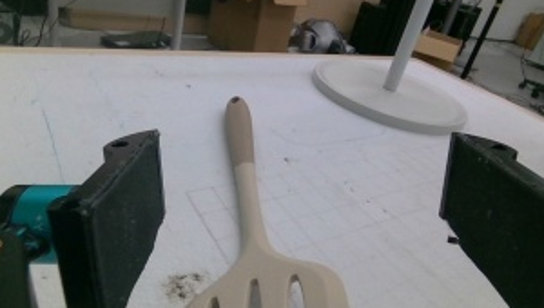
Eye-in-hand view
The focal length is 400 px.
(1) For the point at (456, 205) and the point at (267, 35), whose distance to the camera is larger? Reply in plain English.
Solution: I'd go with the point at (267, 35).
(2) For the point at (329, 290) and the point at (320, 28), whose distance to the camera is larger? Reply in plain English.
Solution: I'd go with the point at (320, 28).
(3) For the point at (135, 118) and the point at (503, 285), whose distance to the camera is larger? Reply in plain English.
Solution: I'd go with the point at (135, 118).
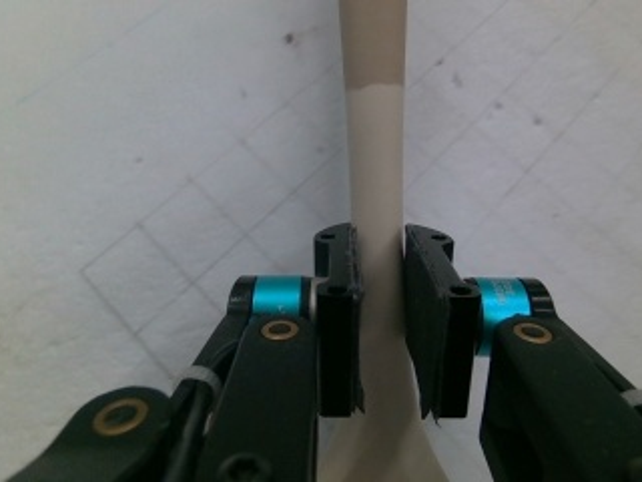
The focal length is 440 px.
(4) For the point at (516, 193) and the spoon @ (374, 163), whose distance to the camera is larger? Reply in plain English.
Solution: I'd go with the point at (516, 193).
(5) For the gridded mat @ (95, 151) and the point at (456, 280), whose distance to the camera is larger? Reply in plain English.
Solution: I'd go with the gridded mat @ (95, 151).
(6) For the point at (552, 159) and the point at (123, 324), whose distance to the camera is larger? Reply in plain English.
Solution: I'd go with the point at (552, 159).
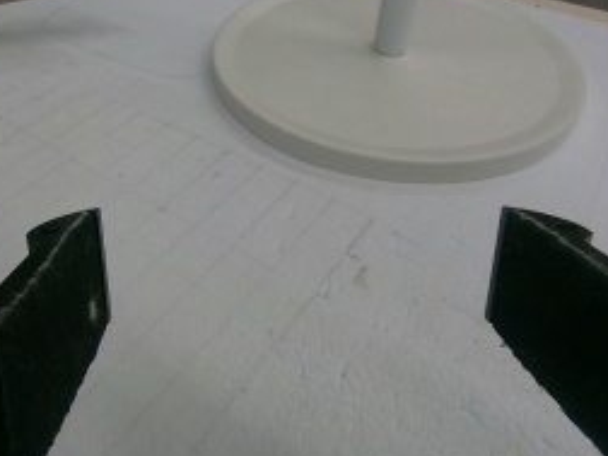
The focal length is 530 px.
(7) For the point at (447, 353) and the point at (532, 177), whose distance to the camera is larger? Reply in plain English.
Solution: I'd go with the point at (532, 177).
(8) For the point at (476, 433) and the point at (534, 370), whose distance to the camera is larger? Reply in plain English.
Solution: I'd go with the point at (476, 433).
